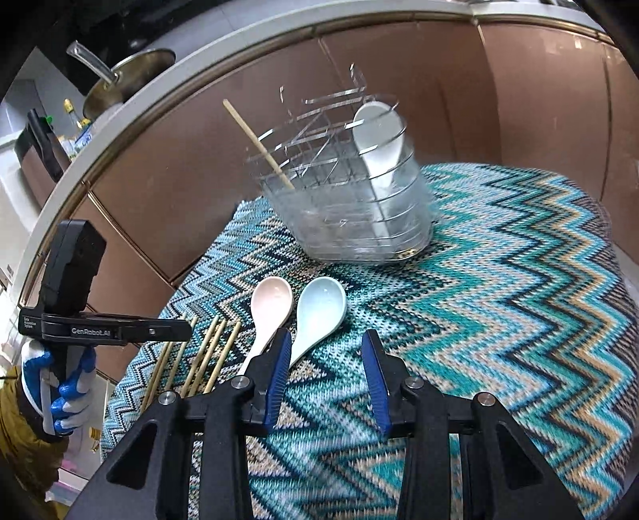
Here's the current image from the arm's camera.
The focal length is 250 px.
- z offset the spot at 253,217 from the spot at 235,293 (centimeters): 12.9
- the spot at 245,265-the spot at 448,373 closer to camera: spot at 448,373
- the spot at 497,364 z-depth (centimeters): 12.3
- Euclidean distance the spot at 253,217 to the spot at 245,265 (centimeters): 13.2
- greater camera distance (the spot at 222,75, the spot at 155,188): spot at 155,188
